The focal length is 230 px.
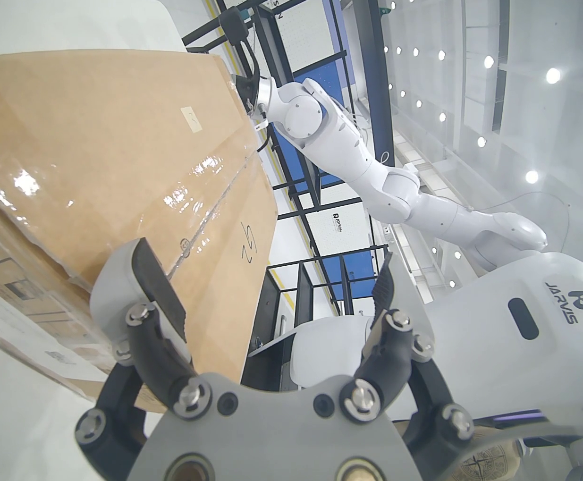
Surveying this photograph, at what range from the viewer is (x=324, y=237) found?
386.6cm

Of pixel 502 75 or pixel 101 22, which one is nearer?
pixel 101 22

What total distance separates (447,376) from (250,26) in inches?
50.75

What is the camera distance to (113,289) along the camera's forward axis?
7.2cm

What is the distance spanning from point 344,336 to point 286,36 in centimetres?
294.8

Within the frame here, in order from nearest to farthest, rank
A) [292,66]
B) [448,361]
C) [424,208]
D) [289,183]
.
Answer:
[448,361], [424,208], [289,183], [292,66]

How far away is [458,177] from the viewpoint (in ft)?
13.653

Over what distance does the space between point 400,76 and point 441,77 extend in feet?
3.113

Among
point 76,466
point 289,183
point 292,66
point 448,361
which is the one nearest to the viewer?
point 76,466

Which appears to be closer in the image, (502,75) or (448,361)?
(448,361)

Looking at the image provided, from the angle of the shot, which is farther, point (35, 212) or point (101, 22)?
point (101, 22)

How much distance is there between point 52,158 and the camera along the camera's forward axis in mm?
74

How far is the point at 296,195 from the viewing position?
11.556 ft

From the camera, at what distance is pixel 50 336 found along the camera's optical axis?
0.110 m

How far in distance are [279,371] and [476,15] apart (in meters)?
5.880

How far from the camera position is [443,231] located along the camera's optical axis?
55.5 cm

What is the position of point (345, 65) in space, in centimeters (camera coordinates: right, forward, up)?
(59.6, 246.5, 191.0)

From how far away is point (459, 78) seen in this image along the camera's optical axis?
12.972 feet

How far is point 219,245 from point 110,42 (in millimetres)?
380

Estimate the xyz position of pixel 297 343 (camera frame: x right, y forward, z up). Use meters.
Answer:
(0.016, 0.588, -0.272)

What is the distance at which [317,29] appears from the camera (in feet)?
7.313

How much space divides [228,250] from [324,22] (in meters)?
2.978

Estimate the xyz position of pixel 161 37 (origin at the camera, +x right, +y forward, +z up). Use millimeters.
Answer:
(-258, 415, 406)
